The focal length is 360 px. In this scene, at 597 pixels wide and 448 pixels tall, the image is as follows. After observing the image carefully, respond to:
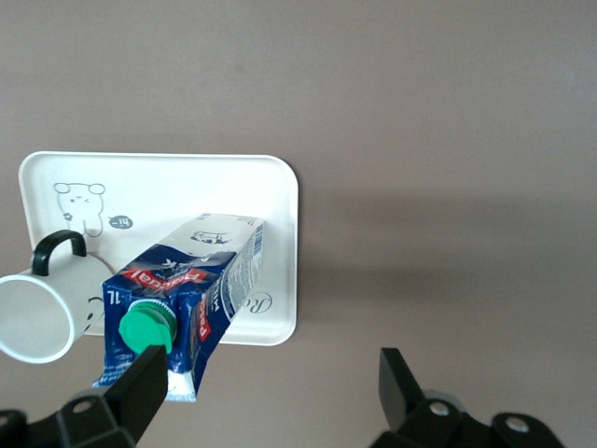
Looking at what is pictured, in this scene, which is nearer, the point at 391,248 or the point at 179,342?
the point at 179,342

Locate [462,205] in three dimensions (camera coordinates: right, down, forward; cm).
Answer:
(17.0, -2.1, 37.8)

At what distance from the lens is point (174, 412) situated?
1.555ft

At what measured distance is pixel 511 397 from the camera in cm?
43.2

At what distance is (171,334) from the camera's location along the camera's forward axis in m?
0.208

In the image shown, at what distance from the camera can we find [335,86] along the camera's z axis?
35.8cm

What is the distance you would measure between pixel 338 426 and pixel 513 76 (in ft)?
1.464

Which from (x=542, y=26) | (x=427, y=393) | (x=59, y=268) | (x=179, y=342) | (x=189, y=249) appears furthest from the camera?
(x=427, y=393)

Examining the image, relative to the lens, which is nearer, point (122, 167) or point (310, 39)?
point (310, 39)

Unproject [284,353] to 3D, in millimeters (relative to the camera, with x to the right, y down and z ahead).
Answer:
(-20, 155, 439)

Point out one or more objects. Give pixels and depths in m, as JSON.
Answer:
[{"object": "cup", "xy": [42, 313], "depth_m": 0.406}, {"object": "milk", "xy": [182, 299], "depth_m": 0.217}]

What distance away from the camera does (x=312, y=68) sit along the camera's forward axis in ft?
1.165

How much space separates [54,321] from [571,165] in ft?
1.909

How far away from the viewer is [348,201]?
0.386 meters

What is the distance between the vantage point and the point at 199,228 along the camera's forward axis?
34.8 cm

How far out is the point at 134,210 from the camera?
1.329 feet

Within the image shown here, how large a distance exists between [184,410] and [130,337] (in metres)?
0.319

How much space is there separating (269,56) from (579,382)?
1.660ft
